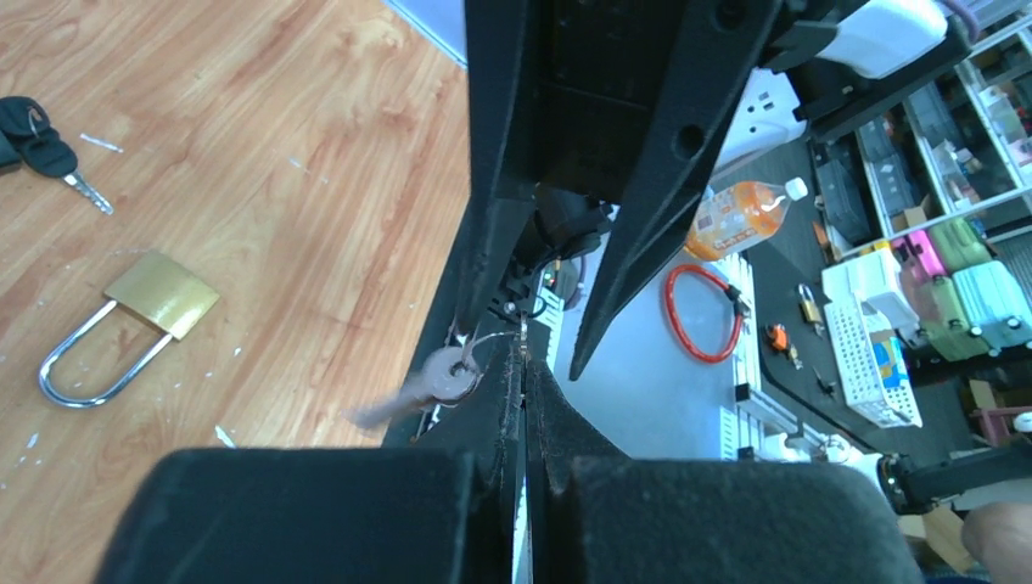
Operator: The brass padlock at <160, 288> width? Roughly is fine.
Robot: 48 mm
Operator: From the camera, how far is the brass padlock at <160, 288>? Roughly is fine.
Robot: 372 mm
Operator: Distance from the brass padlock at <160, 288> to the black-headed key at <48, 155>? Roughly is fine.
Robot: 117 mm
